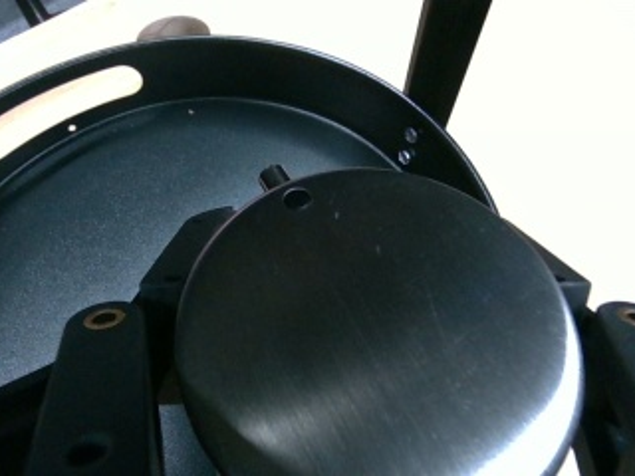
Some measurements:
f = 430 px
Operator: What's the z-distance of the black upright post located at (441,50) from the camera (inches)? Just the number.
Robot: 6.4
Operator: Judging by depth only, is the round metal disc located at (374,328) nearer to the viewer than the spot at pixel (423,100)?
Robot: Yes
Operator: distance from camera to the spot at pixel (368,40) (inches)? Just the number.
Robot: 11.1
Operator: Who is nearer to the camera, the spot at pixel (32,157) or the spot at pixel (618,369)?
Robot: spot at pixel (618,369)
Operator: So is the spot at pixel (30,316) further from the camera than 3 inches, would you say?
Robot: Yes
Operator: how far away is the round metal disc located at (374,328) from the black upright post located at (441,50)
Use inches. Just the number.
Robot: 5.2
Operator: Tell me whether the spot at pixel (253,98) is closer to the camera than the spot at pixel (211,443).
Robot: No
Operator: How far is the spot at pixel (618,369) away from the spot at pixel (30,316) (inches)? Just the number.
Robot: 8.1
